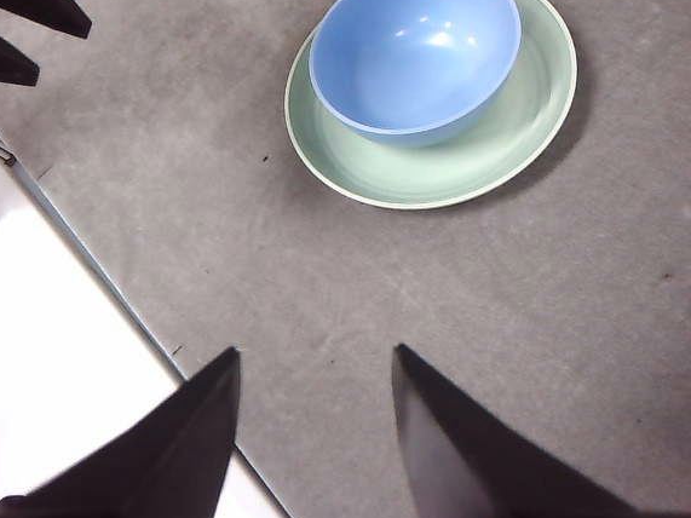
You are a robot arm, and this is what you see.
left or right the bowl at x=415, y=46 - right
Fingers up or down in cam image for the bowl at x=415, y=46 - up
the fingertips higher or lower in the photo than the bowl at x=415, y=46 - lower
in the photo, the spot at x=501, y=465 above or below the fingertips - below
